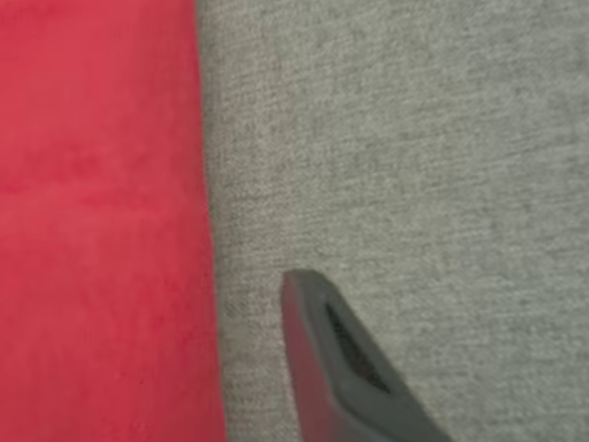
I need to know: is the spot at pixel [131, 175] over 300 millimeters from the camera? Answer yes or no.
no
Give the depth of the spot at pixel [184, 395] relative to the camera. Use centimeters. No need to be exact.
13 centimeters
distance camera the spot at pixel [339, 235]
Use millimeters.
158 millimeters
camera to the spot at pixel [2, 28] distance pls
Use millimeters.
171 millimeters
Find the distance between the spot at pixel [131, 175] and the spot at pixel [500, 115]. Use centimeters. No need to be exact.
7 centimeters
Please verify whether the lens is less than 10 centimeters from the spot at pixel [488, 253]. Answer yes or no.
no
